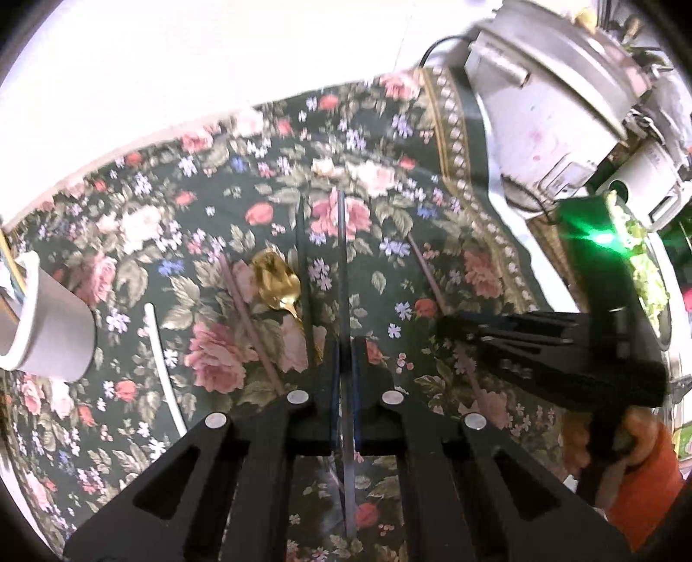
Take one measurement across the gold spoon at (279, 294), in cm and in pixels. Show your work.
Physical size ≈ 3.3 cm
Endpoints: (267, 305), (299, 279)
Apparent size = sqrt((299 - 267)^2 + (305 - 279)^2) = 41 px
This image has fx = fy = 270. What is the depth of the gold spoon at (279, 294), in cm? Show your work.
Distance = focal length * physical size / apparent size = 270 * 3.3 / 41 = 21.7 cm
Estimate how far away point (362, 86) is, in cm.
25.4
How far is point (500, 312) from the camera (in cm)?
23.7
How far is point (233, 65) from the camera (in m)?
0.211
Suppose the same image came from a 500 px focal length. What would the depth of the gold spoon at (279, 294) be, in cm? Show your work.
Distance = focal length * physical size / apparent size = 500 * 3.3 / 41 = 40.2 cm
